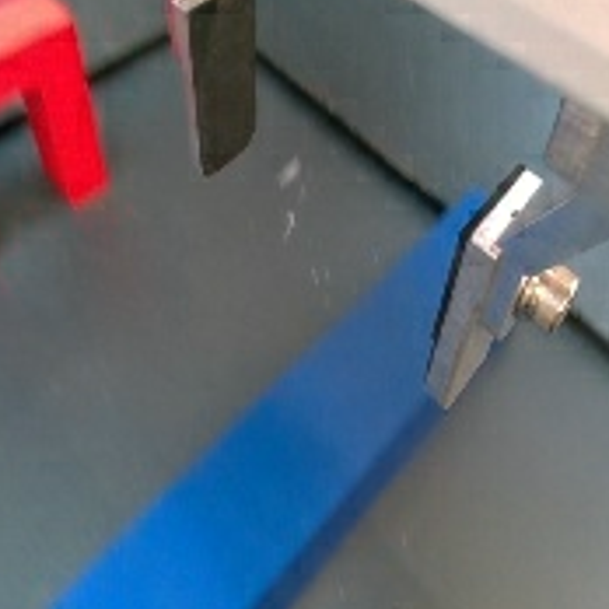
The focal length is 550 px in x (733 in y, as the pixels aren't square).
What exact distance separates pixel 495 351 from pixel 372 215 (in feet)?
0.264

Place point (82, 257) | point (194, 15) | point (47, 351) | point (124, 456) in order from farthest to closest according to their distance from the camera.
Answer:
point (82, 257), point (47, 351), point (124, 456), point (194, 15)

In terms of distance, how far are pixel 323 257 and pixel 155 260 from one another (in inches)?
3.13

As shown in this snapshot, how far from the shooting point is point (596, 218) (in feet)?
0.296

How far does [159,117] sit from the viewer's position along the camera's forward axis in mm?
314

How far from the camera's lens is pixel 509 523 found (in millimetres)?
202

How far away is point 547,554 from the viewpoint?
0.196 m

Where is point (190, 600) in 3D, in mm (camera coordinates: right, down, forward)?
(-31, 60, 144)

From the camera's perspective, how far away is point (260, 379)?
0.227m

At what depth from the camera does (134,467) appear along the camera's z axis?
0.203 m

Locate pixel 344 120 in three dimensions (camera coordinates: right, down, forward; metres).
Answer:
(0.022, -0.076, 0.312)

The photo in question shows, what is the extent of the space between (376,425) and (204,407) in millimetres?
76

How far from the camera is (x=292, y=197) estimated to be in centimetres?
28.6

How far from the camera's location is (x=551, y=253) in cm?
10.0

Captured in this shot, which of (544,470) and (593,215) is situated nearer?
(593,215)

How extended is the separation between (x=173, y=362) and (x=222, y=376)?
2.2cm

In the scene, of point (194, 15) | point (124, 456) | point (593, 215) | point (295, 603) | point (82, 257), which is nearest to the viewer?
point (593, 215)

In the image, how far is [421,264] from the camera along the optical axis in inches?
8.48

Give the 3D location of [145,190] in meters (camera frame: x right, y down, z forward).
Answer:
(-0.082, -0.043, 0.282)

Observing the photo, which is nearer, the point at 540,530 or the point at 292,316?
the point at 540,530

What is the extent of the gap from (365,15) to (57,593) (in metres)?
0.252

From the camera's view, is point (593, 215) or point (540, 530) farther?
point (540, 530)

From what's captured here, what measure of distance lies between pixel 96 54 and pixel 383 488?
254 millimetres
